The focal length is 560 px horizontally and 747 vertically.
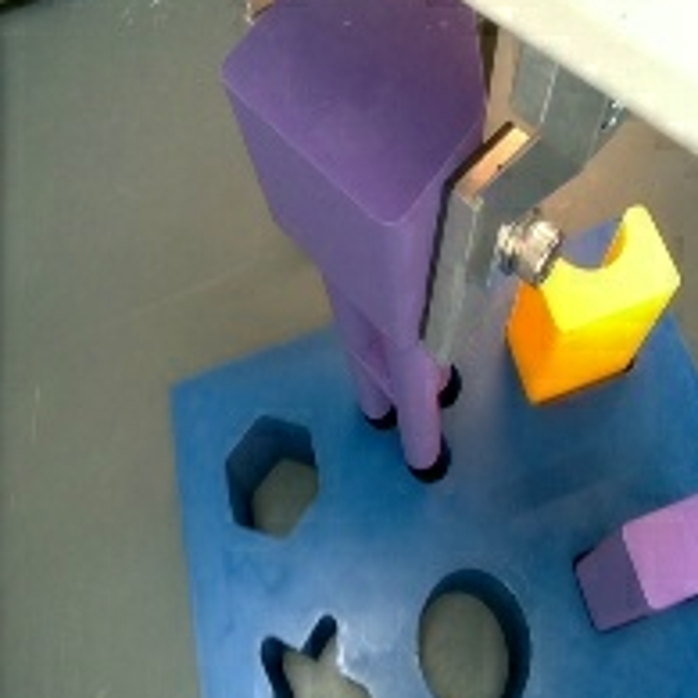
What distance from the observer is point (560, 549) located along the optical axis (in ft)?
0.745

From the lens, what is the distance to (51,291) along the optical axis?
1.142 feet

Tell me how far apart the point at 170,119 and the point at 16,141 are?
115 mm

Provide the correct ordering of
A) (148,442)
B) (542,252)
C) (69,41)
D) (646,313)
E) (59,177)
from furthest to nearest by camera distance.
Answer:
(69,41) → (59,177) → (148,442) → (646,313) → (542,252)

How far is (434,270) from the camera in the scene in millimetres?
135

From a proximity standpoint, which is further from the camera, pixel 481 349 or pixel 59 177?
pixel 59 177

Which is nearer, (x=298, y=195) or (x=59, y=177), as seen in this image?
(x=298, y=195)

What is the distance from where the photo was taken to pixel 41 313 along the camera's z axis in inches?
13.51

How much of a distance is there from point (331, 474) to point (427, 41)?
0.150 m

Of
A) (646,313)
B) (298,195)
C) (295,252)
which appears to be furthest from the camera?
(295,252)

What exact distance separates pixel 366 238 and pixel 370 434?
0.133 meters

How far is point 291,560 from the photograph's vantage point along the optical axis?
23.3cm

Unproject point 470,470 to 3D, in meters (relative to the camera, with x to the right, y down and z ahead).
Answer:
(0.052, 0.039, 0.240)

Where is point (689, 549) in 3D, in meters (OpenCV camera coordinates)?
(0.105, 0.047, 0.175)

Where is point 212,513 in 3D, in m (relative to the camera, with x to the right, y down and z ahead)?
(-0.059, 0.054, 0.242)

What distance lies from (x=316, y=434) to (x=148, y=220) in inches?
7.28

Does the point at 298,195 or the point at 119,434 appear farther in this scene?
the point at 119,434

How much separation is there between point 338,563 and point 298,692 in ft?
0.203

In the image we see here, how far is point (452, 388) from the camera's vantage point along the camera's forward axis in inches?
10.57

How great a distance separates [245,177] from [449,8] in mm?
254

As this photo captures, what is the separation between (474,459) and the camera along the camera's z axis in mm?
242

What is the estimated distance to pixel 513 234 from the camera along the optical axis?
11.7 cm

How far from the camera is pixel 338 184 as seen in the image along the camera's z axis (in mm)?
121
